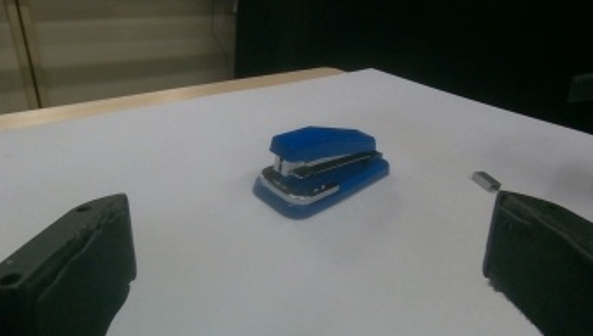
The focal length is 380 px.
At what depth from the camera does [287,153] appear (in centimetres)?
27.8

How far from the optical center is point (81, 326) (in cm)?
6.5

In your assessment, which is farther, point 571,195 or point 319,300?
point 571,195

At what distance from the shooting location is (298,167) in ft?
0.985

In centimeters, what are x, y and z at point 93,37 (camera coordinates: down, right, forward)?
(-48.1, -74.8, 136.6)

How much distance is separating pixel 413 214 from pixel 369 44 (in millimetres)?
856

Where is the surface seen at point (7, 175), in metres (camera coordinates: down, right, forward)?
(0.006, -0.230, 0.286)

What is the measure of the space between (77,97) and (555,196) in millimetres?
1524

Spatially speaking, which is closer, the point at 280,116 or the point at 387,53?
the point at 280,116

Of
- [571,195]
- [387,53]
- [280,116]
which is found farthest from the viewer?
[387,53]

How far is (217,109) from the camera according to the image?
467mm

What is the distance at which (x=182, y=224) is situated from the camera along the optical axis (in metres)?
0.265

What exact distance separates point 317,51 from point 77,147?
0.991 metres

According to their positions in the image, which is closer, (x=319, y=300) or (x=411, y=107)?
(x=319, y=300)

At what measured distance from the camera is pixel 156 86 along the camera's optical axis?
1620mm

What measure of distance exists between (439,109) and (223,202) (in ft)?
1.322

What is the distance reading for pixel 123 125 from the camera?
0.392 m

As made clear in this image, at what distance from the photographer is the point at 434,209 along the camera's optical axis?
330 millimetres

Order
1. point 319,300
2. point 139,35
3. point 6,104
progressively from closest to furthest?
point 319,300 → point 6,104 → point 139,35

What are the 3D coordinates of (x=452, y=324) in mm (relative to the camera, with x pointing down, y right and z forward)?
(90, 89, 221)

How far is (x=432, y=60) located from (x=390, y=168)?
2.191 feet

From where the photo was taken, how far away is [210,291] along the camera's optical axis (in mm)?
216

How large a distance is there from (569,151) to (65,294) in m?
0.568
